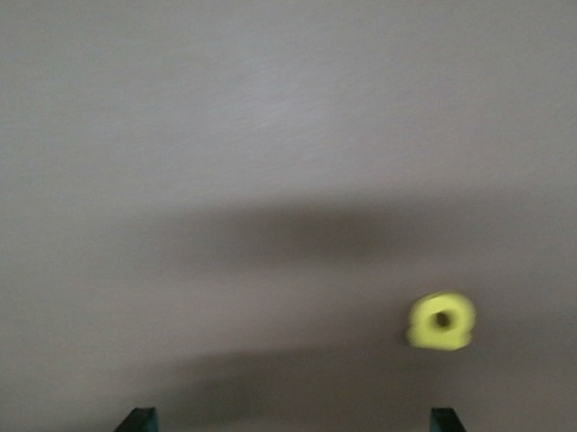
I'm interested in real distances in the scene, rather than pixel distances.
**Question:** what is distance between the spot at (374, 26) and the spot at (178, 429)
**Answer:** 20.4 cm

**Question:** Tell me how far into the scene the spot at (178, 429) sits, measured from the camera.
**Answer:** 21.8 cm

**Question:** What's the spatial distance between the spot at (476, 320) and the spot at (253, 314)?
**Answer:** 10.5 cm

**Question:** How far is the spot at (502, 67) from where the picture was taken?
**Answer:** 19.8 cm

